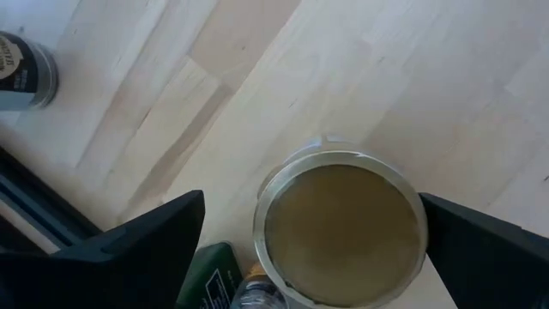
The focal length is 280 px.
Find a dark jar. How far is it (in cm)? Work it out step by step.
Position in the image: (21, 73)
Edges: (29, 43), (29, 109)
Size in pixels = 109 - 43 = 66 px
Actual size ≈ 4.9 cm
Depth = focal length · actual size / size in pixels = 280 · 4.9 / 66 = 20.8 cm
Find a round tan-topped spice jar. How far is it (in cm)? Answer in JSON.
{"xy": [340, 227], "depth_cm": 9.3}
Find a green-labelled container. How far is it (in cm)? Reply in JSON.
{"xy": [210, 275], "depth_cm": 18.2}
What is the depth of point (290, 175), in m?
0.09
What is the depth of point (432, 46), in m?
0.18
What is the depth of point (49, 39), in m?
0.22
